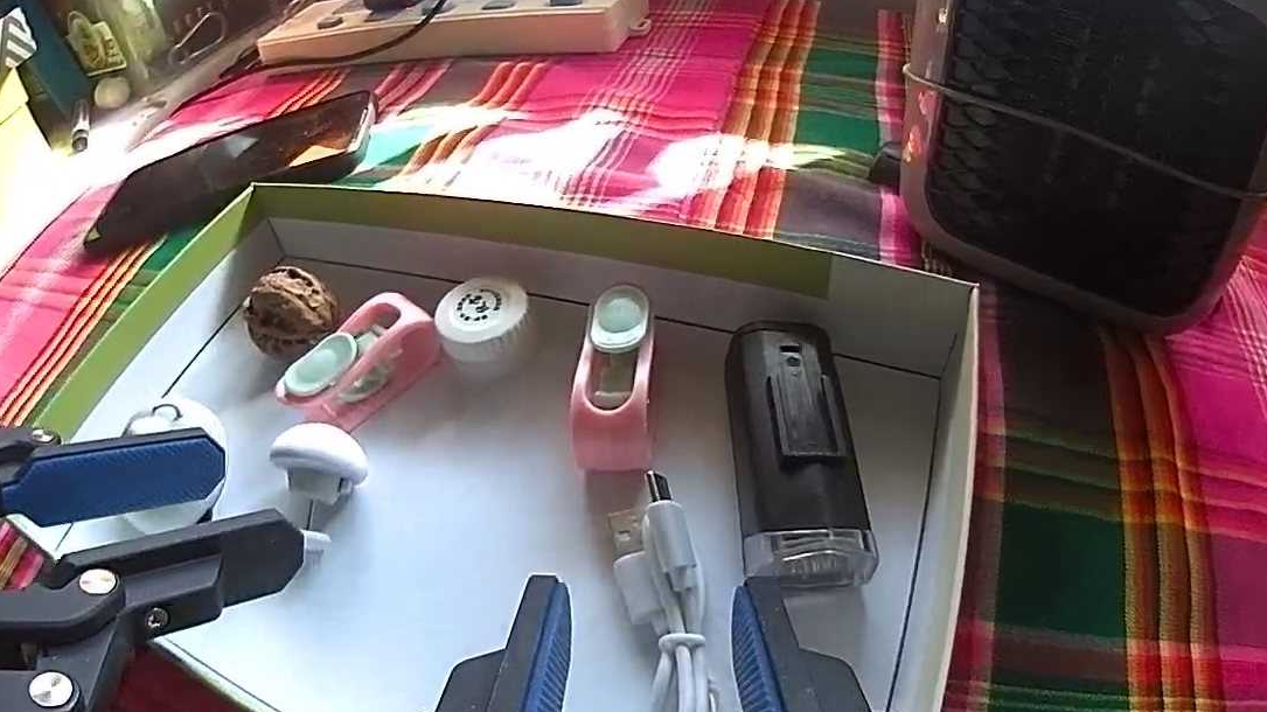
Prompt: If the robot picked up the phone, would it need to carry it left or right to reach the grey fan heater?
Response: Right

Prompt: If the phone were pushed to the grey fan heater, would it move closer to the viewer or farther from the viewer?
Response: Closer

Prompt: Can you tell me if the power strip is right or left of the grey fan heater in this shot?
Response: Left

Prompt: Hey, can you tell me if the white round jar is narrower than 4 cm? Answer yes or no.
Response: Yes

